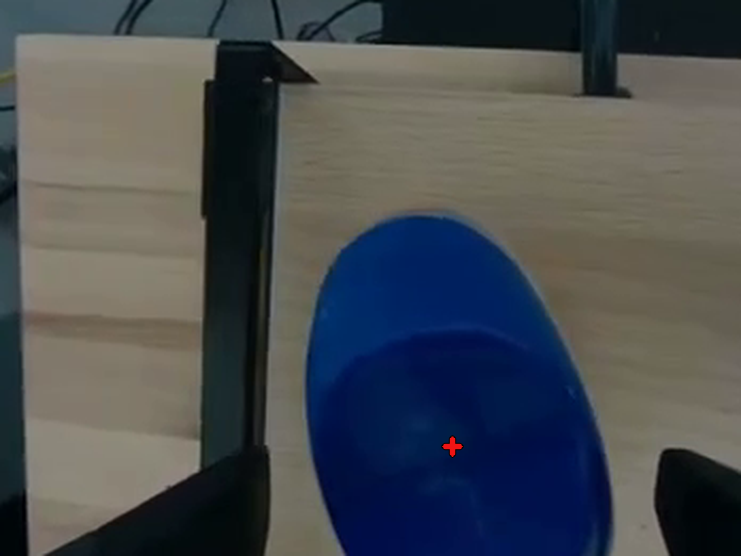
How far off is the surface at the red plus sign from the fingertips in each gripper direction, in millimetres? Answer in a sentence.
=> Using the gripper's own axes, the move from the fingertips to the surface at the red plus sign is 5 mm left, 14 mm up and 14 mm back.
